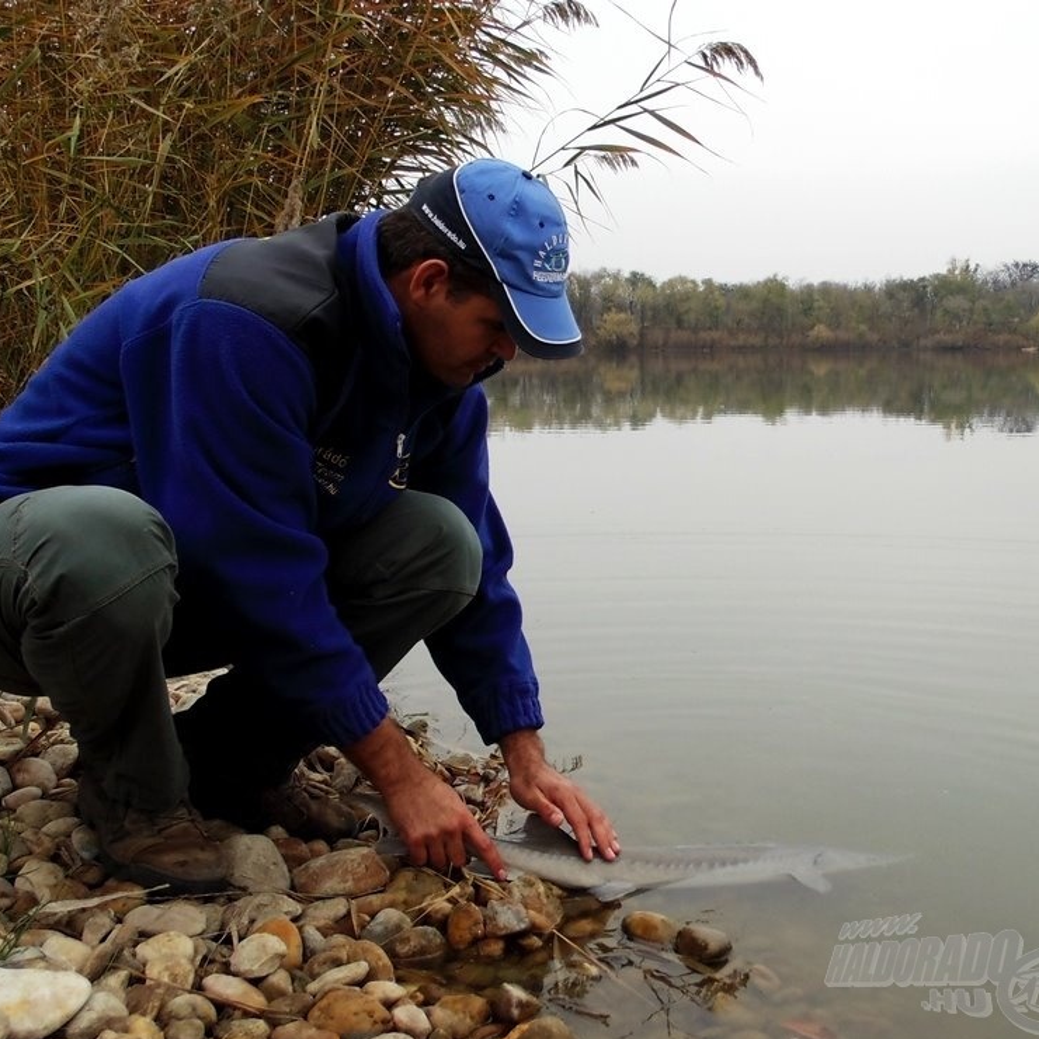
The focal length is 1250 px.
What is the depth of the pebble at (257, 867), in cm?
230.7
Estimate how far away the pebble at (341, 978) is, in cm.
197.9
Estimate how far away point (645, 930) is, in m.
2.330
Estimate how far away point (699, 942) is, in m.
2.266
